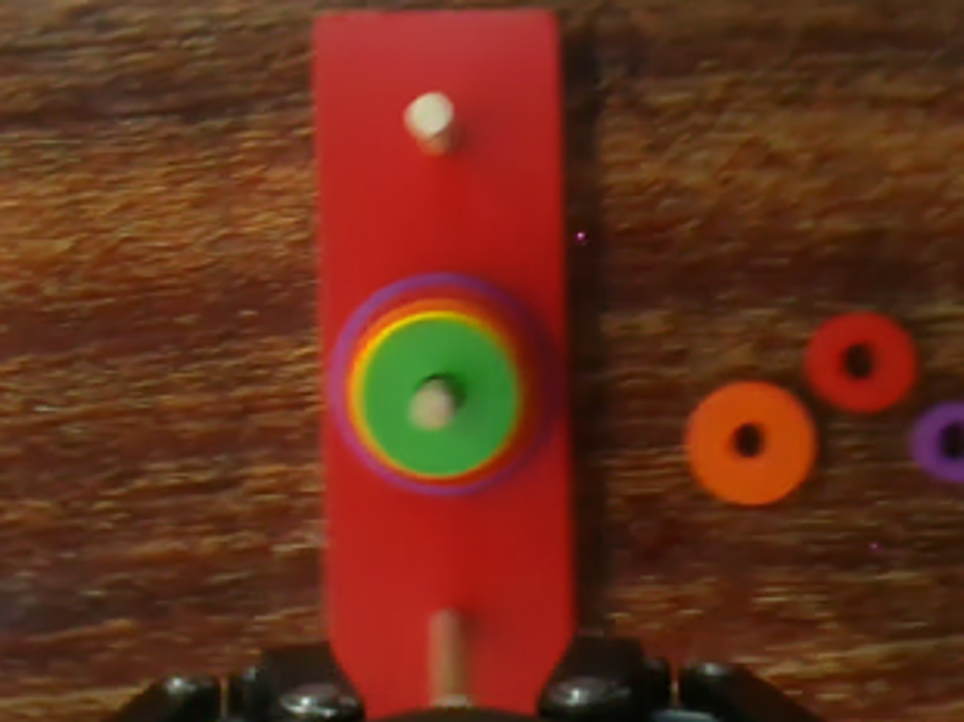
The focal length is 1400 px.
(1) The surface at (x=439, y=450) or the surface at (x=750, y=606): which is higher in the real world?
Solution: surface at (x=439, y=450)
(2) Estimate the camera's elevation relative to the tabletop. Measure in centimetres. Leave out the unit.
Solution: 35.0
